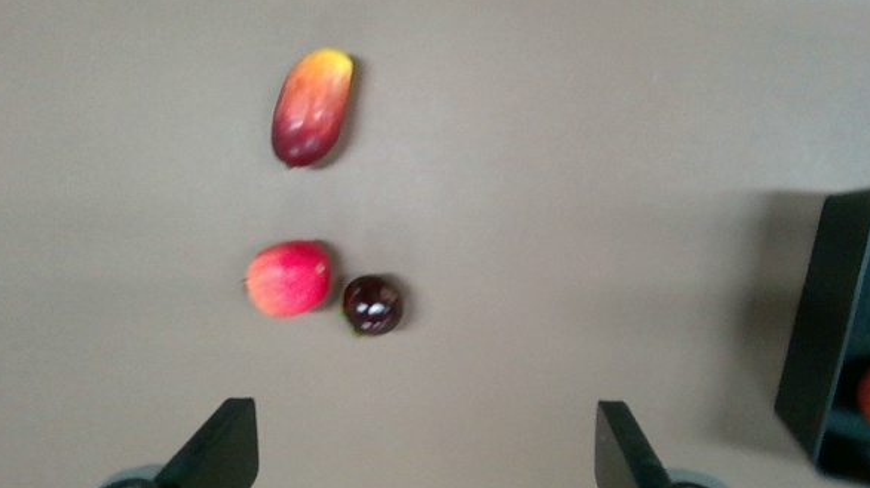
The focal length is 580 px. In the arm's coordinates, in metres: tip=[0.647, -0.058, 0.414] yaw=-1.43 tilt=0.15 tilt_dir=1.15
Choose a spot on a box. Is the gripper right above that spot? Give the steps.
Box: at (832, 340)
Going straight down, the gripper lands at: (507, 271)
Gap right in the image ~ 0.267 m
Gap up in the image ~ -0.051 m
Image right, in the arm's axes = (cos(yaw), sin(yaw)) = (cos(-1.43), sin(-1.43)) = (0.140, -0.990)
Image up, in the arm's axes = (-sin(yaw), cos(yaw)) = (0.990, 0.140)
Move = gap right * image right + gap up * image up = 0.267 * (0.140, -0.990) + (-0.051) * (0.990, 0.140) = (-0.013, -0.271) m
Goal = tip + move = (0.647, -0.058) + (-0.013, -0.271) = (0.634, -0.329) m
Length of the move = sqrt((-0.013)**2 + (-0.271)**2) = 0.271 m
Lined up (within 0.02 m)? 0.271 >= 0.02, so no
